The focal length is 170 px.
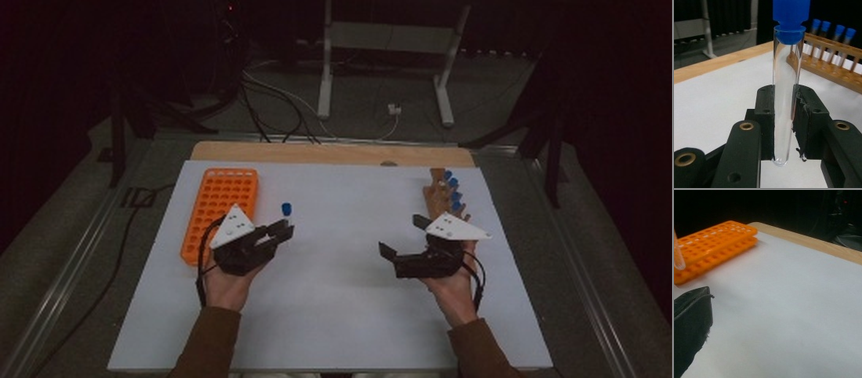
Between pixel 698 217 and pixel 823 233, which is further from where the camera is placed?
pixel 823 233

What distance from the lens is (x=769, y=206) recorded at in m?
1.54

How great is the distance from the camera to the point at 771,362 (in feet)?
0.73

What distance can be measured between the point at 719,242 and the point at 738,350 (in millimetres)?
263

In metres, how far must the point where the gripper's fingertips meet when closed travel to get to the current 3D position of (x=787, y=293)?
0.21

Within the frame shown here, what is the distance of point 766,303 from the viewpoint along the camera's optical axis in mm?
306

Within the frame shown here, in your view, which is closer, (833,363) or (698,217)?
(833,363)

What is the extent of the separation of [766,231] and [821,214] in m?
1.04

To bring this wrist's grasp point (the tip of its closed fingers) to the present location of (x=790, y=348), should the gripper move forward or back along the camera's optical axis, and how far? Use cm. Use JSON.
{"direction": "forward", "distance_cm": 12.2}

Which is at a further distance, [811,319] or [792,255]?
[792,255]

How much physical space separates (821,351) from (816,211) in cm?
144.5

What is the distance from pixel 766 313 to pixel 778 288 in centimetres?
6.7

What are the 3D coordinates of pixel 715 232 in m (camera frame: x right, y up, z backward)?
(-0.136, 0.135, -0.452)

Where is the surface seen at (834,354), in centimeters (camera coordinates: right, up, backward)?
(8.8, -9.3, -22.2)

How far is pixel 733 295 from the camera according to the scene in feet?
1.08

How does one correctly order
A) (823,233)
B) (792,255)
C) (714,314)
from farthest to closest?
(823,233) > (792,255) > (714,314)

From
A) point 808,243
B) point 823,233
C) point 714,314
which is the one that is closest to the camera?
point 714,314

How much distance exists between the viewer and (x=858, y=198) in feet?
5.38

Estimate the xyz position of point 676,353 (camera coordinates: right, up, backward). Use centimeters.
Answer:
(-3.3, -2.5, -6.2)

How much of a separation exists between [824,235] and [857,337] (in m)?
1.55

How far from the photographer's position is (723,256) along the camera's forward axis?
1.345 ft

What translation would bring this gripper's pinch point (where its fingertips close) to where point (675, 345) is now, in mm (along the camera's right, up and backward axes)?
(-47, -16, 50)

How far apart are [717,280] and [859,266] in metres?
0.31

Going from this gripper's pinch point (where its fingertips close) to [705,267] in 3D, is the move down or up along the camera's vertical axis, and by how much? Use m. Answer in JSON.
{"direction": "up", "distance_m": 0.042}

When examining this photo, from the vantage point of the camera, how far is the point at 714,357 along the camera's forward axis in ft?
0.77

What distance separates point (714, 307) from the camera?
310mm

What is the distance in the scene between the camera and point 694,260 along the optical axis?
355mm
